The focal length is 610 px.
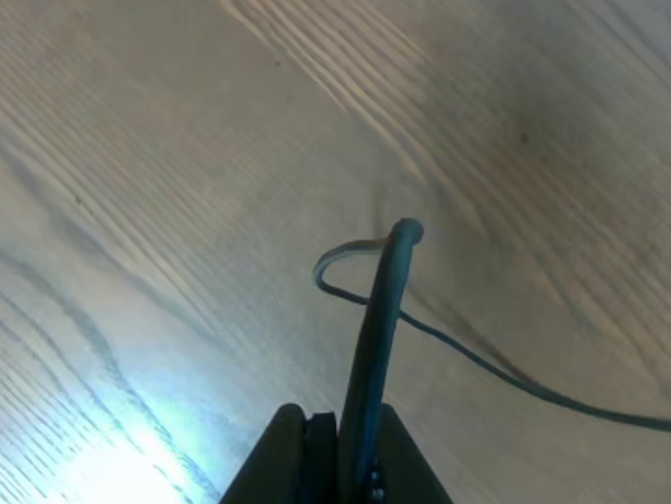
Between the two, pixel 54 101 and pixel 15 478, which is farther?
pixel 54 101

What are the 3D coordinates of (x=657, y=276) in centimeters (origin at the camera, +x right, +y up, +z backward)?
(23.8, -1.8, -44.6)

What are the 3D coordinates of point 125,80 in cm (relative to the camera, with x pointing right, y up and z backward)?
(-15.4, 12.5, -43.5)

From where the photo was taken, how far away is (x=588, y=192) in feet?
1.481

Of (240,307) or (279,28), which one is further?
(279,28)

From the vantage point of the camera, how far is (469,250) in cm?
43.8

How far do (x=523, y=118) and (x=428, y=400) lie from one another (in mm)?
222

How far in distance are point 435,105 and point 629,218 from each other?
0.553ft

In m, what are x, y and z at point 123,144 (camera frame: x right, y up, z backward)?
(-0.152, 0.077, -0.428)

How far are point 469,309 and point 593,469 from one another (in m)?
0.139

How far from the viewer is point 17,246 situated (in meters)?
0.413

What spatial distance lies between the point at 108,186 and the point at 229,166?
86 millimetres

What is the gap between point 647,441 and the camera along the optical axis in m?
0.429

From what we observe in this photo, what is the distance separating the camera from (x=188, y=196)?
1.401 feet

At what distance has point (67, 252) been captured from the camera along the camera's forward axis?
1.363 feet

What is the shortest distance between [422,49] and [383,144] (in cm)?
8.3

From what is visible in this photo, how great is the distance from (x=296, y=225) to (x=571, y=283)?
204mm

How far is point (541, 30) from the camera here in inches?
18.42

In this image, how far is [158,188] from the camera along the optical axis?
0.426 m

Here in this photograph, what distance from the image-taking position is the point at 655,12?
1.569 ft
